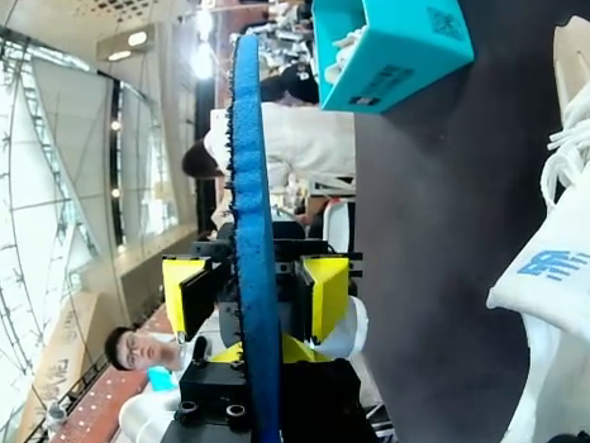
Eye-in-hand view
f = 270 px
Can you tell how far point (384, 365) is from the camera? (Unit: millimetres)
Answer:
537 mm
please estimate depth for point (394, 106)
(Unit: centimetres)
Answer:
48.5 cm
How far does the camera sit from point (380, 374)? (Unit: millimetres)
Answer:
547 mm
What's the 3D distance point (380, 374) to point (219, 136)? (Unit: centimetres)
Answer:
111.3 cm
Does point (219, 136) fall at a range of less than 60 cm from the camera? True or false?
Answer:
false
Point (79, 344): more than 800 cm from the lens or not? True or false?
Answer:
false
